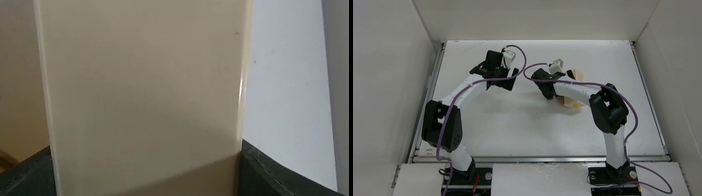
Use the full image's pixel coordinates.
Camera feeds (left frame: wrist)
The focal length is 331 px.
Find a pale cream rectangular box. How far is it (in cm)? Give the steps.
Location: (143, 59)
Edge pixels: (47, 112), (242, 112)
Apparent span = 242 − 47 = 195 px
True span ≈ 6.4 cm
Depth = focal length × true span / apparent span = 331 × 6.4 / 195 = 10.9 cm
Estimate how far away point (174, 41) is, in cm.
10.0
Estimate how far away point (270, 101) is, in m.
0.360
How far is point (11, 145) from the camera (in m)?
0.180
